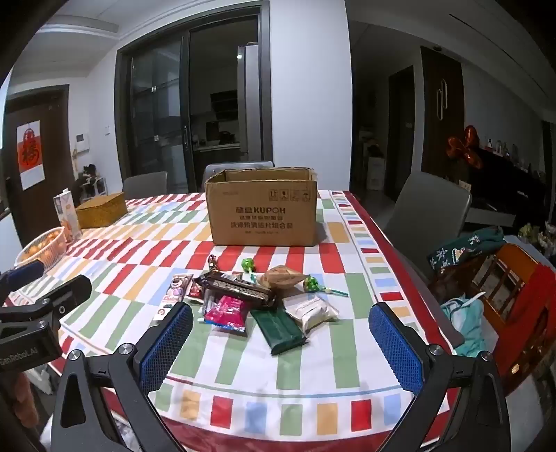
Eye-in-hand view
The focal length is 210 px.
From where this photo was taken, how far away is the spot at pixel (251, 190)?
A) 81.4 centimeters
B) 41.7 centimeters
B) 41.7 centimeters
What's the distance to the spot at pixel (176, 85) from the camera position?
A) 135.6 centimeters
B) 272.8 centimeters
A) 135.6 centimeters
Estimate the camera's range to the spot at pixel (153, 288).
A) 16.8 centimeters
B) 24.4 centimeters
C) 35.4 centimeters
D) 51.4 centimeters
C) 35.4 centimeters
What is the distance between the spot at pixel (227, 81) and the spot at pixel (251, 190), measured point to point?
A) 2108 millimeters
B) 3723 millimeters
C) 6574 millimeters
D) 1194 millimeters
B) 3723 millimeters
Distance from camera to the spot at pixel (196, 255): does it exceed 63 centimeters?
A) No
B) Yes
A) No
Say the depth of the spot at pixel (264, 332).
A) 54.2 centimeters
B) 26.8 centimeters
B) 26.8 centimeters
